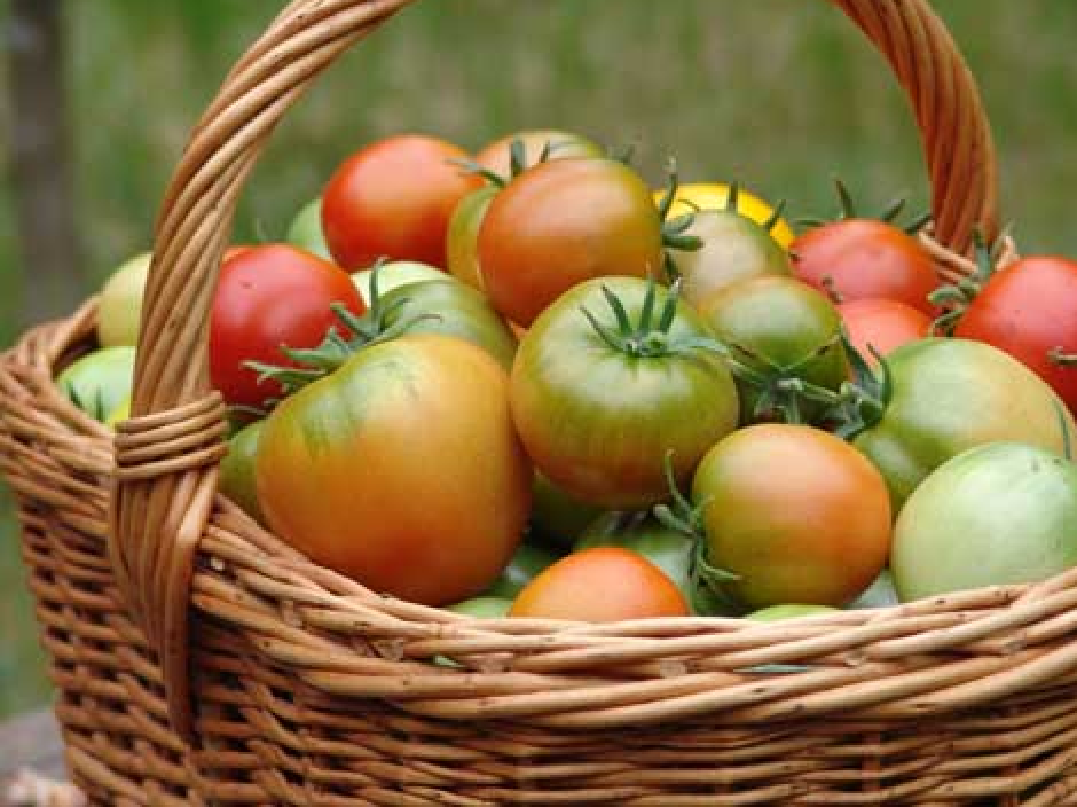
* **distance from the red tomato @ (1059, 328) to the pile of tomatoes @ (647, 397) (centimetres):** 15
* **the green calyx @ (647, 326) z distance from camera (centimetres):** 89
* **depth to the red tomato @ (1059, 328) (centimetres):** 97
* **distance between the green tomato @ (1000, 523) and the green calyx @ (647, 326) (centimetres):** 12
